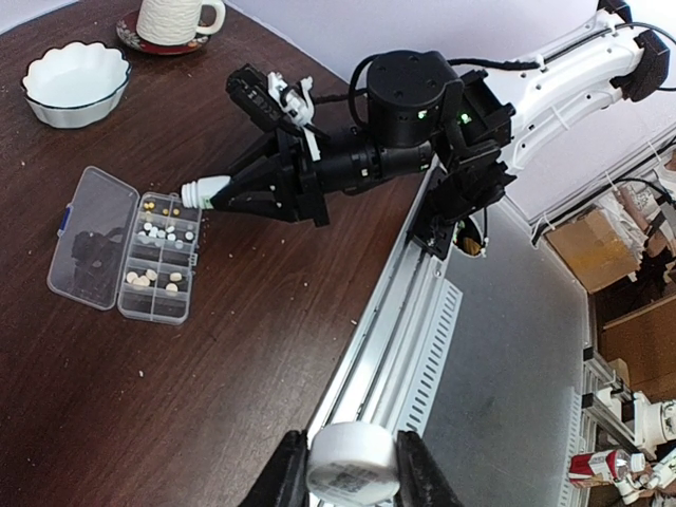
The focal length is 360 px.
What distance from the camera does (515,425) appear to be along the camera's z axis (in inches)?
17.60

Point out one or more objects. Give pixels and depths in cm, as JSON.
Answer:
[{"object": "round white cap", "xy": [352, 463], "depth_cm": 7.4}]

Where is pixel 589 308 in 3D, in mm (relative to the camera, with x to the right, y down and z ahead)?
(599, 112, 740)

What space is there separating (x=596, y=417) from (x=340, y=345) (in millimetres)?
595

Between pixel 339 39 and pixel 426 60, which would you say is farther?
pixel 339 39

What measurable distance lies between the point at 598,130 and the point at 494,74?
0.426 m

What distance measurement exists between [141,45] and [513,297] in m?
0.727

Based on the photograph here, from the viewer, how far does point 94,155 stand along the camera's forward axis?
31.4 centimetres

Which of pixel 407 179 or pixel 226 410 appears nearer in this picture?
pixel 226 410

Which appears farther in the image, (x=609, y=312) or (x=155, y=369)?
(x=609, y=312)

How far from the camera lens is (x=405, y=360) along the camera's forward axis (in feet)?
1.319

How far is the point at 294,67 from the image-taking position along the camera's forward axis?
55.9 centimetres

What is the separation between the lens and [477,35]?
20.22 inches

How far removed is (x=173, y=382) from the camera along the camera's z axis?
0.894 ft

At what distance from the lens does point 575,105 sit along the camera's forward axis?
0.330 metres

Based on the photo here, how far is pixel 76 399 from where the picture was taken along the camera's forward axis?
0.221 meters

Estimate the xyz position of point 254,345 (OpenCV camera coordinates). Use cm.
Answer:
(-9.0, 7.8, 32.6)

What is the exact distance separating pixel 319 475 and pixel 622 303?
3679mm
